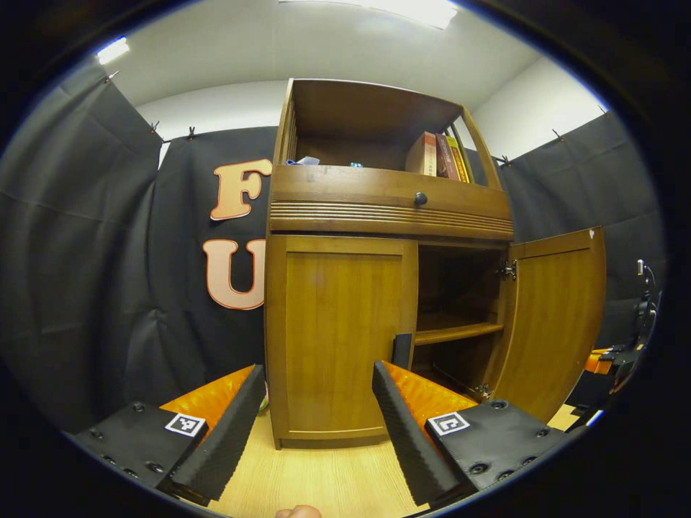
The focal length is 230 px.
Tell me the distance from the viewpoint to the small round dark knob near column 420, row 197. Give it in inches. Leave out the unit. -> 16.9
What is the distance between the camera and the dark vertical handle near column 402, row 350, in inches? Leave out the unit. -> 15.2
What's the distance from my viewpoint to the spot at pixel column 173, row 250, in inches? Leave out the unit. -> 31.6
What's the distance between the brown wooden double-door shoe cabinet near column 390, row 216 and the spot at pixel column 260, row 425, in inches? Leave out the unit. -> 29.8
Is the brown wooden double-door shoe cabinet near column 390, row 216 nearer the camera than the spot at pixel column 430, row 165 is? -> Yes
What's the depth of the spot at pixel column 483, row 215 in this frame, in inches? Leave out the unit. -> 18.6
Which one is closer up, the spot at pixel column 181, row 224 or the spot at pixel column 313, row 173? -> spot at pixel column 313, row 173
